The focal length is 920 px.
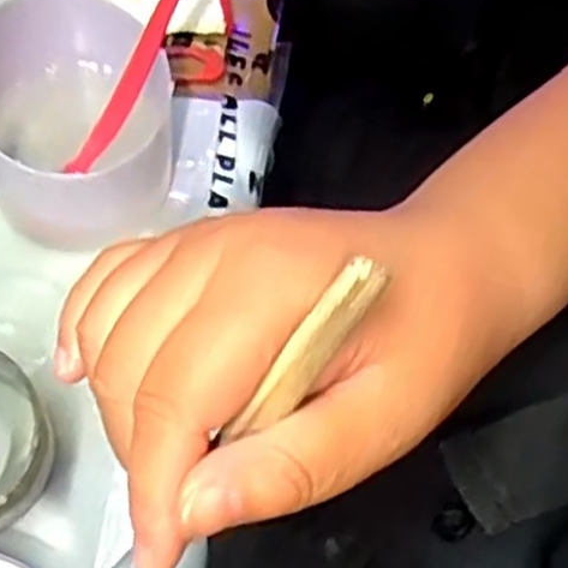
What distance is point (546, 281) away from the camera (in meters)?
0.26

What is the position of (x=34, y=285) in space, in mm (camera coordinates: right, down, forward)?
(-129, 1, 470)

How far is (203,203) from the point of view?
1.662 feet

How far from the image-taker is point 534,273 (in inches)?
10.18

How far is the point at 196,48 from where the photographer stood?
1.750 feet

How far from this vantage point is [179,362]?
0.21m

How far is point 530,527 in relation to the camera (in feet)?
0.81

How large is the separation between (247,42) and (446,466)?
13.73 inches

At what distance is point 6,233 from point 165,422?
0.971 feet

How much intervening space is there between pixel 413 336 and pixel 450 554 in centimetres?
6.8

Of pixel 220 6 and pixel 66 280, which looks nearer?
pixel 66 280

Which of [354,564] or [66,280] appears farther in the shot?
[66,280]

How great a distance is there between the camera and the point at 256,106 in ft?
1.74

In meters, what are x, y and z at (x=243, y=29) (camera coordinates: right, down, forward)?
(-0.024, -0.152, 0.554)

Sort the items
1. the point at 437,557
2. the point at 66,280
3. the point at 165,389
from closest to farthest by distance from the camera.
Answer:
the point at 165,389
the point at 437,557
the point at 66,280

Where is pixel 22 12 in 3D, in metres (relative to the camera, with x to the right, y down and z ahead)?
(-0.118, -0.122, 0.415)

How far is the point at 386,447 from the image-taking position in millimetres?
224

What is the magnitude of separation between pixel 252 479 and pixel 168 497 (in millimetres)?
21

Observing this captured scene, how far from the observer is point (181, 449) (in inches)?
8.37

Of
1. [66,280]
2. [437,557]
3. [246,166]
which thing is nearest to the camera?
[437,557]

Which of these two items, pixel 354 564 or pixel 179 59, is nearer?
pixel 354 564

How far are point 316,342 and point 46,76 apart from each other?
31.6cm

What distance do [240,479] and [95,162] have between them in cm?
27.8
